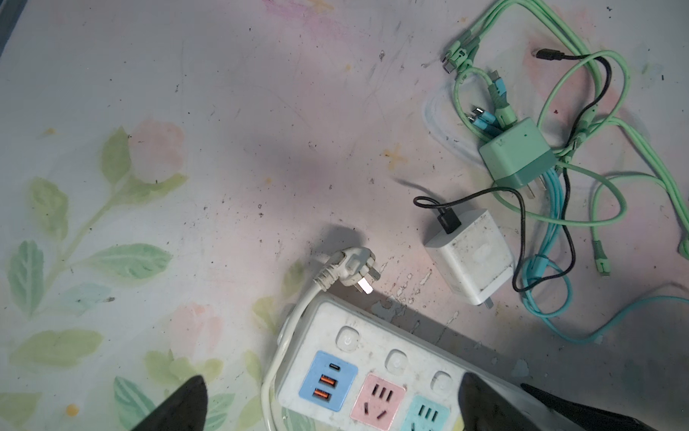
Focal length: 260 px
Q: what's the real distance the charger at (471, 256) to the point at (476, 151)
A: 10.3 cm
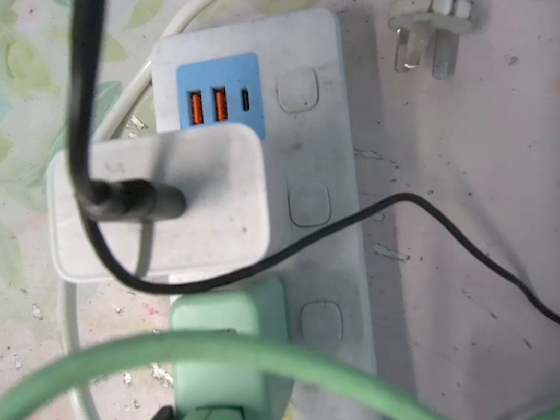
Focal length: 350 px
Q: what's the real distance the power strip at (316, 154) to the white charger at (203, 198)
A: 6.5 cm
